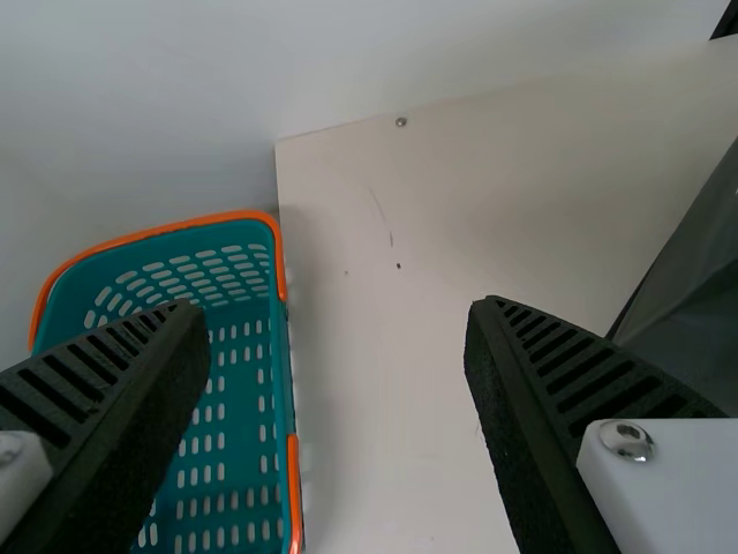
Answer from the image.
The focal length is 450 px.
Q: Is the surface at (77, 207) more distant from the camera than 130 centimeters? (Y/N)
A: N
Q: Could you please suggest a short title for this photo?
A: Basket Beside a Robot Gripper
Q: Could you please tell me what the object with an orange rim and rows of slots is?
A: It is a teal plastic basket.
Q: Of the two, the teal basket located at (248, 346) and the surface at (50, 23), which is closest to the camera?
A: The surface at (50, 23)
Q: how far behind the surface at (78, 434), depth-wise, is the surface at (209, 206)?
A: 59 centimeters
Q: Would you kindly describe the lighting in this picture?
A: The lighting is soft and rather dim, with gentle shadows on the pale surfaces.
